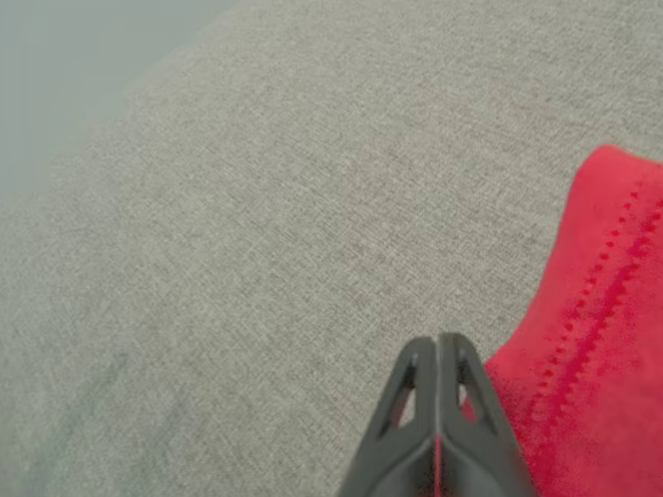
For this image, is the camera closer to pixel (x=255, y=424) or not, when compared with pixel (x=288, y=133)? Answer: yes
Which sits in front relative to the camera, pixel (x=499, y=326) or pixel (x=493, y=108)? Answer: pixel (x=499, y=326)
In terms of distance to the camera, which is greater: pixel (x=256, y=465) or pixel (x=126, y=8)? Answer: pixel (x=126, y=8)
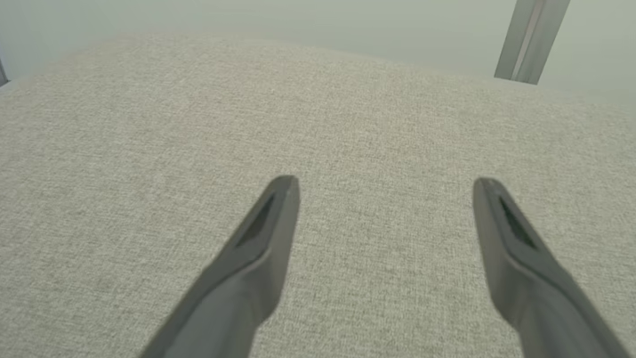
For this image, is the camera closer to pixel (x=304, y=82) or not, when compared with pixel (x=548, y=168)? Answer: no
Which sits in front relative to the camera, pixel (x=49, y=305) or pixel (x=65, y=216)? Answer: pixel (x=49, y=305)
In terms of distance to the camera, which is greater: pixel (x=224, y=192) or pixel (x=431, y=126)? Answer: pixel (x=431, y=126)
